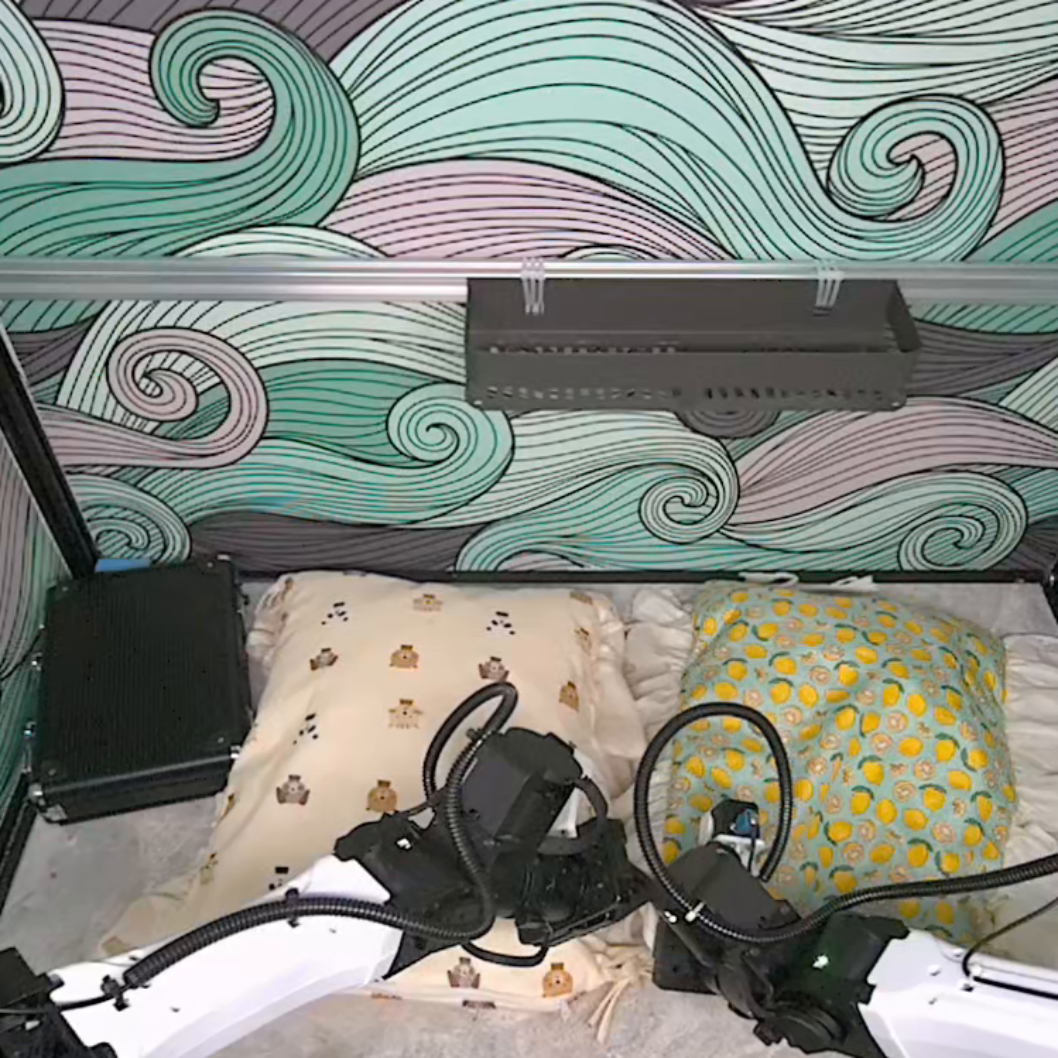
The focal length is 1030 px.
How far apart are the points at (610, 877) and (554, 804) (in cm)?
9.0
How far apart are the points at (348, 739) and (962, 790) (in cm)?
56.7
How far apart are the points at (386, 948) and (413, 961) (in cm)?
3.7
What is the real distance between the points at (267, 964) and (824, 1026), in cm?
32.4
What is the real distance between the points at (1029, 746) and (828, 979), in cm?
57.5
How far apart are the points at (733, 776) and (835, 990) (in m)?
0.360
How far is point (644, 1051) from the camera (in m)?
0.874
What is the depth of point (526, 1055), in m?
0.872
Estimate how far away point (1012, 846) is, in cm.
96.5
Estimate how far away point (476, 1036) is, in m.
0.886
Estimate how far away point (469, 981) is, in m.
0.870
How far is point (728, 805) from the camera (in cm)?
80.5
